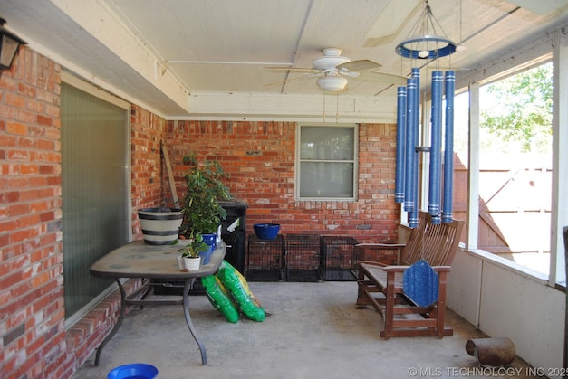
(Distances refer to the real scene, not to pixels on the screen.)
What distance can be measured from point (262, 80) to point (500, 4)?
8.52 feet

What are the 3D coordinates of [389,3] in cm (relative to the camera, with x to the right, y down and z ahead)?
(64, -114, 253)

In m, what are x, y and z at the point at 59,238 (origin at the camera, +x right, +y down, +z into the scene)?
(-1.44, 0.31, 2.65)

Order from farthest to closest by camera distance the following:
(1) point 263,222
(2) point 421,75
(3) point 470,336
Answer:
(1) point 263,222
(2) point 421,75
(3) point 470,336

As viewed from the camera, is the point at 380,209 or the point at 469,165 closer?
the point at 469,165

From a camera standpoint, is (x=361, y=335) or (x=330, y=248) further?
(x=330, y=248)

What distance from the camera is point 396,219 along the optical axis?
5.93 meters

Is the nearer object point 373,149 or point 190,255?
point 190,255

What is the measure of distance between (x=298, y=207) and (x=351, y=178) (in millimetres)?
900

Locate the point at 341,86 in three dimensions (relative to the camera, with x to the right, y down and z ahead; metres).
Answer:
(0.48, -0.88, 3.51)

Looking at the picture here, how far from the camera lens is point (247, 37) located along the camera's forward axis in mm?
3132

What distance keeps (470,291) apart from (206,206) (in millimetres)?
2643

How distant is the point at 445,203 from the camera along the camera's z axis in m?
2.37

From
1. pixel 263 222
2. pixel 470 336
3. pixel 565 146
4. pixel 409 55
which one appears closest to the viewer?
pixel 409 55

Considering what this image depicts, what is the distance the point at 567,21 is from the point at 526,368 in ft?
8.01

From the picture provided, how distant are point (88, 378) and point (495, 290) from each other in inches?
126

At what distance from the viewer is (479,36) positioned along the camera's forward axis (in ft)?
10.3

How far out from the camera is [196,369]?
2.94 meters

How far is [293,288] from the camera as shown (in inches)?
197

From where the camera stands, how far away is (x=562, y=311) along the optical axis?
2737 millimetres

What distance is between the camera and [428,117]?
5249 mm

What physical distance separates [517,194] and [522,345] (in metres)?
2.97

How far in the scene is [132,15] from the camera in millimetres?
2707
